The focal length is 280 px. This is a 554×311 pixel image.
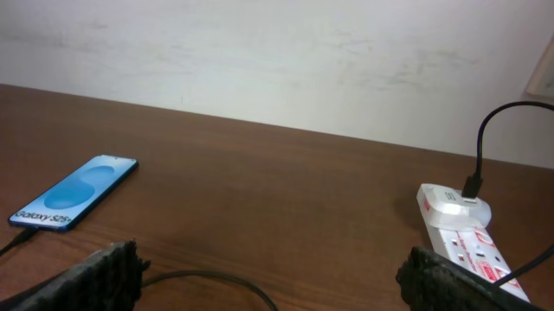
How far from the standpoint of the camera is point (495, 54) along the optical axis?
19.48 inches

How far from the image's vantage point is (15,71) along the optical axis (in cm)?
72.5

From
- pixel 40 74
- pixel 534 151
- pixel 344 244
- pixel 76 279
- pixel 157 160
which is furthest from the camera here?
pixel 40 74

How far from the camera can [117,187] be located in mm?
401

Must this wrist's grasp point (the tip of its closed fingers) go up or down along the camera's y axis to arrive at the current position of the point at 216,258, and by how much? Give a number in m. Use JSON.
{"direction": "down", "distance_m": 0.079}

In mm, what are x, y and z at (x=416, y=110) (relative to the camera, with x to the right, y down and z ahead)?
(289, -90, 567)

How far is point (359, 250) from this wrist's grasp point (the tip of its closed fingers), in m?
0.269

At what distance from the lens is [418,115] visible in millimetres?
571

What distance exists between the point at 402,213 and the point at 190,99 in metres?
0.507

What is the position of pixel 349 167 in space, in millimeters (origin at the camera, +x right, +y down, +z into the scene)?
(134, 23, 503)

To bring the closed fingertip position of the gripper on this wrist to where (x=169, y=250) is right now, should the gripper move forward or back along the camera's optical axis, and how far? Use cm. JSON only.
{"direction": "forward", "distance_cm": 21.6}

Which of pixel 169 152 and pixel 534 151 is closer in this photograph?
pixel 169 152

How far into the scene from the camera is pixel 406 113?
57.5cm

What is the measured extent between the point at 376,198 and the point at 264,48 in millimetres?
362

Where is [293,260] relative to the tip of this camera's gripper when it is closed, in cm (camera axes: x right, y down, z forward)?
(2.2, 8.3, 21.7)

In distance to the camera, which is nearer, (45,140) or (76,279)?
(76,279)

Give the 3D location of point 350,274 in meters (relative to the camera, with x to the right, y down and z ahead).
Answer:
(0.081, 0.129, 0.300)

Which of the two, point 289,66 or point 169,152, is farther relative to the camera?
point 289,66

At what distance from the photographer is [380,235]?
35.5cm

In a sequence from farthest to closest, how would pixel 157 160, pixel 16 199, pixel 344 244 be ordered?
pixel 157 160 > pixel 16 199 > pixel 344 244

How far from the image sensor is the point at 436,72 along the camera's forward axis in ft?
1.730

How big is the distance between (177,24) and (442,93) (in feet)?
1.815

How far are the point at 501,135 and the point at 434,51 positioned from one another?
0.223 metres

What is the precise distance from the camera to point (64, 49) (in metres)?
0.667

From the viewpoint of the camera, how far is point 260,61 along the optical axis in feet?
1.919

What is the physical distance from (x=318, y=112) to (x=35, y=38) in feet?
2.288

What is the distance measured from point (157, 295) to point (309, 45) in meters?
0.486
